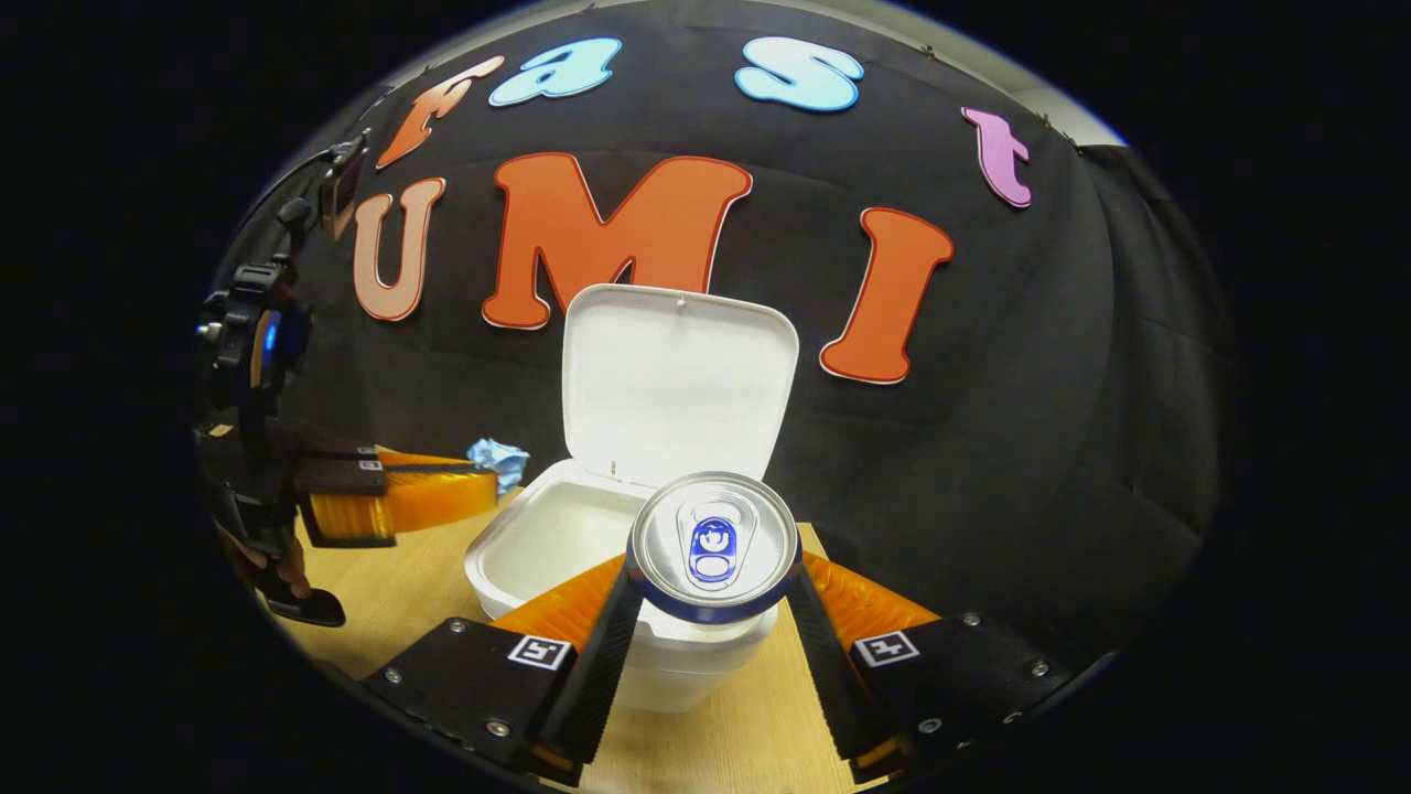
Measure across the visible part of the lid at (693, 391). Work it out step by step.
Real span ≈ 19.0 cm
Endpoints: (562, 374), (786, 404)
Span in pixels = √((786 − 562)² + (404 − 374)²) = 226 px
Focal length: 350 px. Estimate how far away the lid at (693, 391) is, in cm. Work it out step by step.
Distance from the camera = focal length × real span ÷ span in pixels = 350 × 19.0 ÷ 226 = 29.4 cm
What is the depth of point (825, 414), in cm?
53.1
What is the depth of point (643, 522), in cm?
11.7
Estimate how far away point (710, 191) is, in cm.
36.2
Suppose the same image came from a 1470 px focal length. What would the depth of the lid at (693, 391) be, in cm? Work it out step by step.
Distance from the camera = focal length × real span ÷ span in pixels = 1470 × 19.0 ÷ 226 = 123.6 cm
